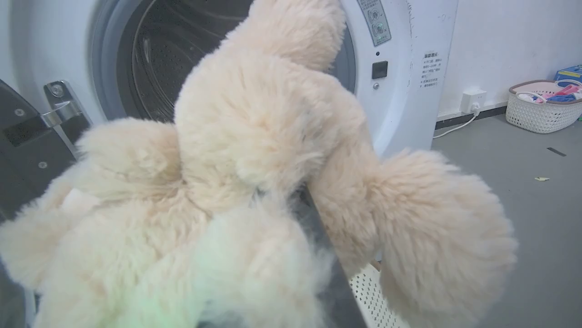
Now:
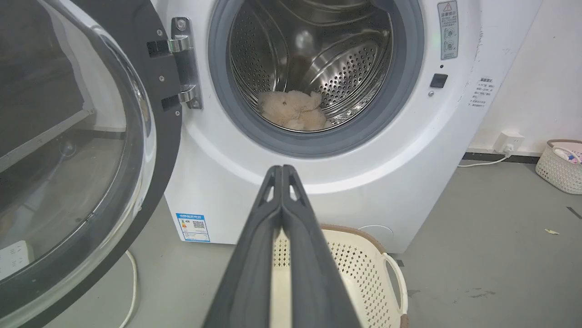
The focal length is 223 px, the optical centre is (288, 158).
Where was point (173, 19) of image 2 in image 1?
[46, 86]
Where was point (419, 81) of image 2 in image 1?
[359, 76]
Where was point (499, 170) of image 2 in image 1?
[473, 130]
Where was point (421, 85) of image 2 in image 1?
[363, 80]
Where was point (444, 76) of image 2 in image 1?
[384, 63]
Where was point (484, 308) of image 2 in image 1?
[501, 286]
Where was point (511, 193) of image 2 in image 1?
[491, 151]
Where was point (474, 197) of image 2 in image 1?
[457, 166]
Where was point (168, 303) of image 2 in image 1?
out of view
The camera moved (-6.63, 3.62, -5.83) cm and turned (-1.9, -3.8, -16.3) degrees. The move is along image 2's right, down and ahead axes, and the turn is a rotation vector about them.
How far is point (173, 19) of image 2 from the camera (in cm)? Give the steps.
Match in image 1: (46, 86)
Lens distortion: too large to triangulate
Depth ≈ 32.1 cm
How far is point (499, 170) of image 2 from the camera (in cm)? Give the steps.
Match in image 1: (473, 130)
Lens distortion: too large to triangulate
Depth ≈ 98.4 cm
